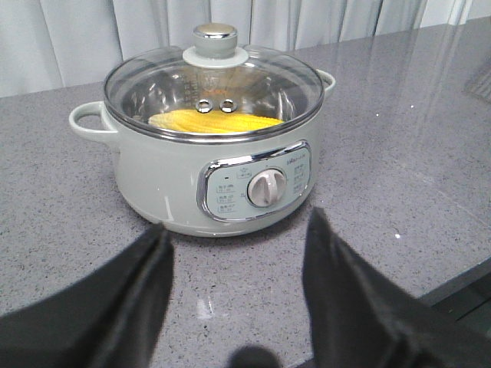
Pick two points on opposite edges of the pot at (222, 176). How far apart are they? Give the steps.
True size: about 25.0 cm
Edge pixels: (105, 82), (313, 183)
Size in the image = sqrt((313 - 105)^2 + (183 - 82)^2) = 231 px
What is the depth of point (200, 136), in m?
0.32
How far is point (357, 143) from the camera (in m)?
0.58
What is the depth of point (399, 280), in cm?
37.3
